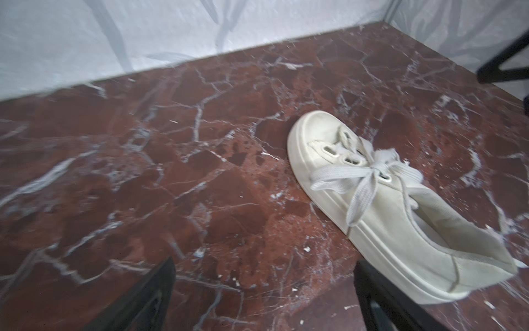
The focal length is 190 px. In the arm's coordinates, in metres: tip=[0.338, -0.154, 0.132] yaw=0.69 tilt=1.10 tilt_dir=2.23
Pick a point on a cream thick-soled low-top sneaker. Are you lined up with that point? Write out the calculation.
Cream thick-soled low-top sneaker: at (438, 256)
Going straight down, the gripper lands at: (253, 292)
Error right in the image ≈ 0.153 m
Error up in the image ≈ 0.019 m
Image right, in the arm's axes = (cos(yaw), sin(yaw)) = (cos(0.69), sin(0.69)) = (0.771, 0.637)
Image up, in the arm's axes = (-sin(yaw), cos(yaw)) = (-0.637, 0.771)
Move = error right · image right + error up · image up = 0.153 · (0.771, 0.637) + 0.019 · (-0.637, 0.771) = (0.106, 0.112) m
Target = tip + move = (0.338, -0.154) + (0.106, 0.112) = (0.444, -0.042) m
Distance to move = √(0.106² + 0.112²) = 0.154 m
Lined up (within 0.02 m)? 0.154 ≥ 0.02, so no
